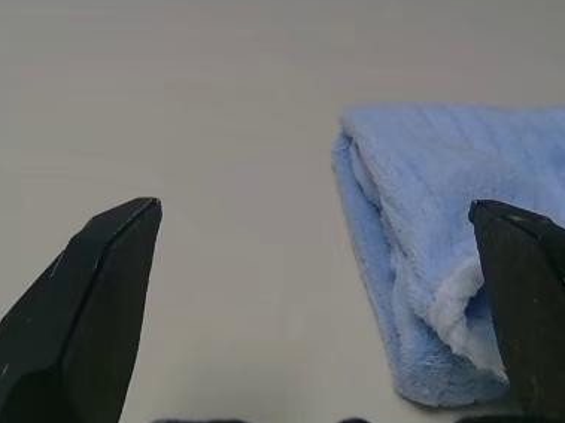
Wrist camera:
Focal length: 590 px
I'd like the distance from the camera to the surface at x=525, y=374.
Answer: About 9.9 centimetres
From this vantage point, how far off is the surface at x=88, y=334?
Answer: About 8.6 centimetres
Give the depth of the surface at x=555, y=401 relative to the camera.
Answer: About 8.9 centimetres
If you measured from the camera, how much farther would the surface at x=122, y=380 be than the surface at x=55, y=390?
Answer: About 2.3 centimetres
